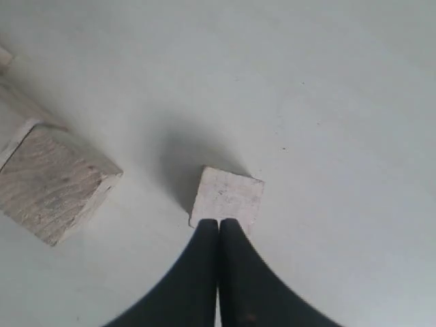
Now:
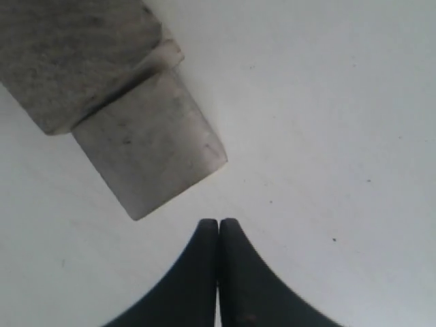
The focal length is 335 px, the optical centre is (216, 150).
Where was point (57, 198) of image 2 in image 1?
[64, 286]
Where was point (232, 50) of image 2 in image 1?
[152, 158]
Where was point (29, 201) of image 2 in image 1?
[46, 294]
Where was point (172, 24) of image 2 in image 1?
[111, 154]
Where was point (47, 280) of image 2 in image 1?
out of view
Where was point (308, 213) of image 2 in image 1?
hidden
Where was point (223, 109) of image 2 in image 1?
[156, 195]
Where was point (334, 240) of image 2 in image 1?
hidden
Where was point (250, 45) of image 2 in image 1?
[162, 153]
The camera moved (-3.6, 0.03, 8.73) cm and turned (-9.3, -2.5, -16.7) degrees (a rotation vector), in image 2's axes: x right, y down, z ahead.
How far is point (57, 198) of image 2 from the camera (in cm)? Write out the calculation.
Same point in image 1: (64, 286)
Lens distortion: small
Without the rotation = (64, 286) rotated by (9.3, 2.5, 16.7) degrees = (64, 181)
Disparity in y = 181 − 198 = -17 px
Pixels from centre = 181 − 150 = 31 px
Depth = (focal length × move down − pixels from centre × move ahead) / disparity = (335 × 0.03 − 31 × 8.73) / (-17) = (10.05 − 270.63) / (-17) = -260.58 / (-17) = 15.3 cm
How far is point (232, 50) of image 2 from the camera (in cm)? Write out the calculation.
Same point in image 1: (152, 158)
Lens distortion: small
Without the rotation = (152, 158) rotated by (9.3, 2.5, 16.7) degrees = (174, 87)
Disparity in x = 174 − 232 = -58 px
Pixels from centre = 174 − 216 = -42 px
Depth = (focal length × move right − pixels from centre × move ahead) / disparity = (335 × (-3.6) − (-42) × 8.73) / (-58) = (-1206 − (-366.66)) / (-58) = -839.34 / (-58) = 14.5 cm
